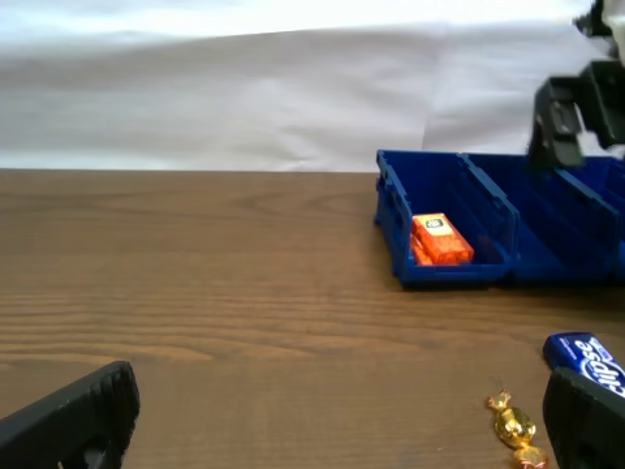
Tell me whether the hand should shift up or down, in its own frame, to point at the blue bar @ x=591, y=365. down
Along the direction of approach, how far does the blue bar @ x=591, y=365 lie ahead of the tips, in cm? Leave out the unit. 16.6
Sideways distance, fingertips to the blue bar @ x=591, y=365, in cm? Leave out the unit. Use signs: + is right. 17.4
